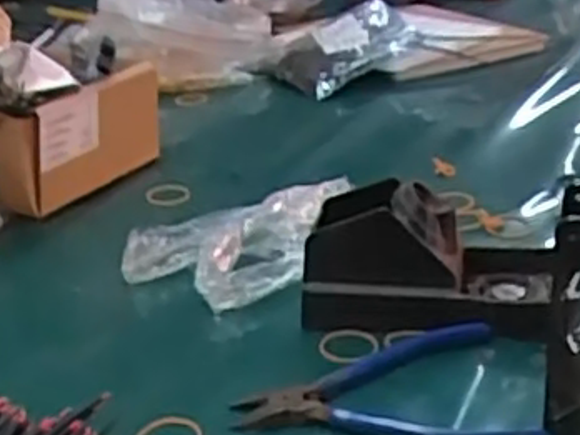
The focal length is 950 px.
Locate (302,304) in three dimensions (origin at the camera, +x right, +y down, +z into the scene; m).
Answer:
(0.007, 0.052, 0.570)

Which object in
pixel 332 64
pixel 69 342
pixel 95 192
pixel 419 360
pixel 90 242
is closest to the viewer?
pixel 419 360

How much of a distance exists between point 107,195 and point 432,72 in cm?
45.3

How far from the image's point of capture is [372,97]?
3.299 feet

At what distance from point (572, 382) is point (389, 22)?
0.705m

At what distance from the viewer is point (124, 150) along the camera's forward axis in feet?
2.621

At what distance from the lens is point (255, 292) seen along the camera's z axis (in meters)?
0.593

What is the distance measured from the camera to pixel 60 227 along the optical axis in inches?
28.61

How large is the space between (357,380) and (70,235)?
29.4cm

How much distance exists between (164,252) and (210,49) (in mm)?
500

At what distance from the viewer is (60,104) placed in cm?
71.1

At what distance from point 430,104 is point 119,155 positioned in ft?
1.310

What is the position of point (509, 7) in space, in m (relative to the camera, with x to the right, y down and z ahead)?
(0.309, -0.296, 1.349)

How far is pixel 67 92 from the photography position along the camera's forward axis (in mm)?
719

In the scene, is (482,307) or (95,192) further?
(95,192)

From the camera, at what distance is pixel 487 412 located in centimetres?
48.1

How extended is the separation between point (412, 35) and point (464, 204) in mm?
408

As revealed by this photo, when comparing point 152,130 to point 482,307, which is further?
point 152,130

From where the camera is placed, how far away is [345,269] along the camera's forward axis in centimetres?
55.2

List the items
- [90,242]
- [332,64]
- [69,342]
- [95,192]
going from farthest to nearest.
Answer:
[332,64]
[95,192]
[90,242]
[69,342]

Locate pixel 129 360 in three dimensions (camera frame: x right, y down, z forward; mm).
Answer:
(-96, 85, 567)

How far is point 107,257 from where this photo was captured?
26.70 inches

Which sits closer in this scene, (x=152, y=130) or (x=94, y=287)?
(x=94, y=287)
